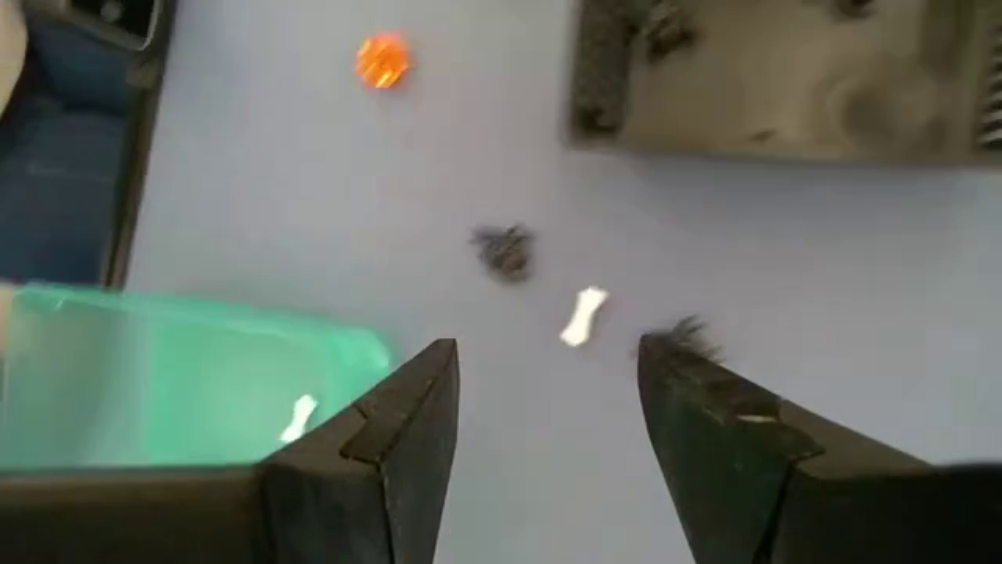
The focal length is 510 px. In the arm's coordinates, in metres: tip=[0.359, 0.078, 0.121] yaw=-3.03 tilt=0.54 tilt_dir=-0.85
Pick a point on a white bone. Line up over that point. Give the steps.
White bone: at (575, 336)
Spot straight below the gripper: (610, 344)
Gap right in the image ≈ -0.015 m
Gap up in the image ≈ 0.004 m
Image right, in the arm's axes = (cos(yaw), sin(yaw)) = (cos(-3.03), sin(-3.03)) = (-0.994, -0.111)
Image up, in the arm's axes = (-sin(yaw), cos(yaw)) = (0.111, -0.994)
Move = gap right × image right + gap up × image up = -0.015 × (-0.994, -0.111) + 0.004 × (0.111, -0.994) = (0.015, -0.002) m
Goal = tip + move = (0.359, 0.078) + (0.015, -0.002) = (0.374, 0.076) m
Distance to move = √(0.015² + (-0.002)²) = 0.015 m
Lined up before moving (within 0.02 m)? 0.015 < 0.02, so yes
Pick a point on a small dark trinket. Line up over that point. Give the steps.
Small dark trinket: at (503, 242)
Spot straight below the gripper: (610, 344)
Gap right in the image ≈ -0.047 m
Gap up in the image ≈ 0.047 m
Image right, in the arm's axes = (cos(yaw), sin(yaw)) = (cos(-3.03), sin(-3.03)) = (-0.994, -0.111)
Image up, in the arm's axes = (-sin(yaw), cos(yaw)) = (0.111, -0.994)
Move = gap right × image right + gap up × image up = -0.047 × (-0.994, -0.111) + 0.047 × (0.111, -0.994) = (0.052, -0.042) m
Goal = tip + move = (0.359, 0.078) + (0.052, -0.042) = (0.411, 0.036) m
Distance to move = √(0.052² + (-0.042)²) = 0.067 m
Lined up before moving (within 0.02 m)? 0.067 ≥ 0.02, so no
